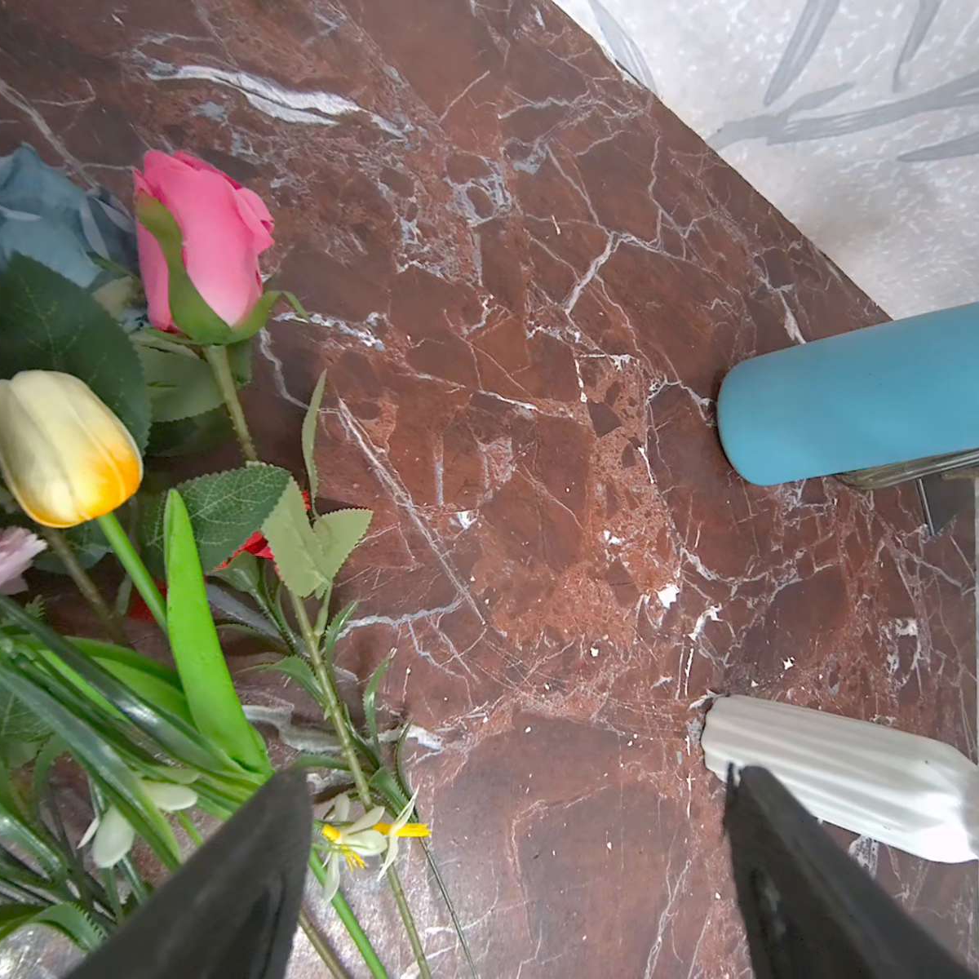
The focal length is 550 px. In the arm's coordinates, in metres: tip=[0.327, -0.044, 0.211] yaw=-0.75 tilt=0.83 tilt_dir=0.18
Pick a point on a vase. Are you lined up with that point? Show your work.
Vase: at (868, 788)
Going straight down, the gripper lands at: (301, 671)
Offset right in the picture ≈ 0.290 m
Offset up in the picture ≈ -0.073 m
Picture right, in the arm's axes = (cos(yaw), sin(yaw)) = (cos(-0.75), sin(-0.75)) = (0.732, -0.682)
Picture up, in the arm's axes = (-sin(yaw), cos(yaw)) = (0.682, 0.732)
Move = offset right * picture right + offset up * picture up = 0.290 * (0.732, -0.682) + (-0.073) * (0.682, 0.732) = (0.162, -0.251) m
Goal = tip + move = (0.327, -0.044) + (0.162, -0.251) = (0.489, -0.295) m
Distance to move = sqrt(0.162^2 + (-0.251)^2) = 0.299 m
Lined up (within 0.02 m)? 0.299 >= 0.02, so no
